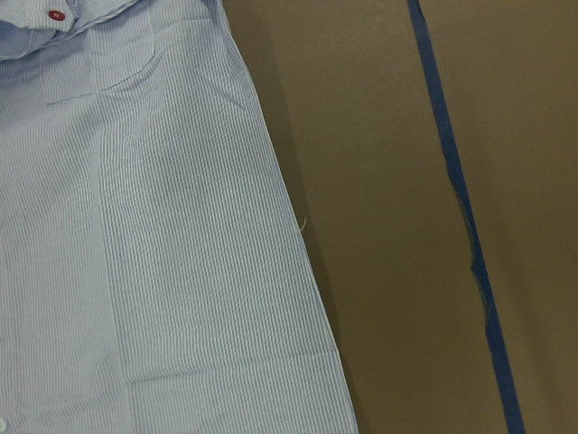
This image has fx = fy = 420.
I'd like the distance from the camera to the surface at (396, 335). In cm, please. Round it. 29
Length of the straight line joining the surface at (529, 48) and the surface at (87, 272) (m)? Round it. 0.38
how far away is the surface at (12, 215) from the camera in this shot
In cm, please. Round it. 36
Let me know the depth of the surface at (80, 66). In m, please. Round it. 0.37
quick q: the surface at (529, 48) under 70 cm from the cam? yes
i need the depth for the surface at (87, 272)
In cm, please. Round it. 34
